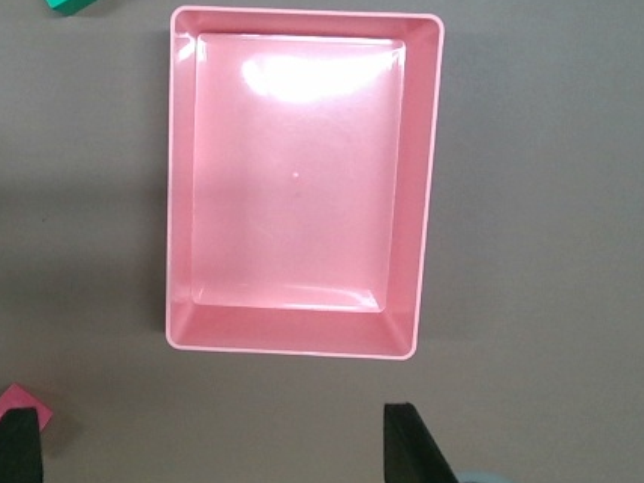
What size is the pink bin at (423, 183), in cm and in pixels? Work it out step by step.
True size ~ 32.7 cm
Edge pixels: (296, 353), (308, 10)
Size in pixels = sqrt((308 - 296)**2 + (353 - 10)**2) = 343 px
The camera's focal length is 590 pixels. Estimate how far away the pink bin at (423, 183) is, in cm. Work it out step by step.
Depth = focal length * true size / size in pixels = 590 * 32.7 / 343 = 56.2 cm
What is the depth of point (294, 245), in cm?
64.6
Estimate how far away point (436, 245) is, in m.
0.638
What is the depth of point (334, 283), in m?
0.651
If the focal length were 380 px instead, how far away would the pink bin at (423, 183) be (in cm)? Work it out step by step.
Depth = focal length * true size / size in pixels = 380 * 32.7 / 343 = 36.2 cm
